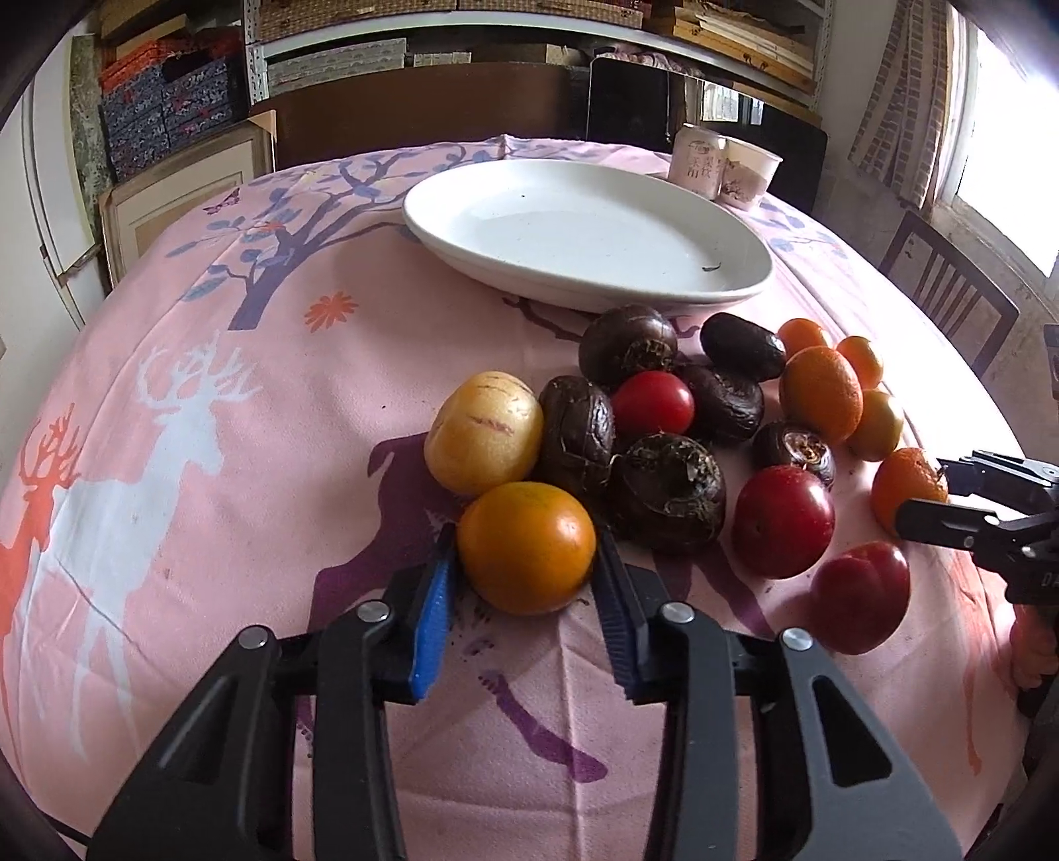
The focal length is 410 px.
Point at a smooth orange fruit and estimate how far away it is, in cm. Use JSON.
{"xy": [523, 539], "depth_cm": 9.6}
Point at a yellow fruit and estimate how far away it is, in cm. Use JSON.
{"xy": [483, 440], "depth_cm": 11.2}
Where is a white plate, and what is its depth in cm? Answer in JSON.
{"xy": [571, 234], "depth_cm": 26.8}
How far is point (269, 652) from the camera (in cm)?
6.1
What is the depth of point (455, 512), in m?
0.136
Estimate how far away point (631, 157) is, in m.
0.479
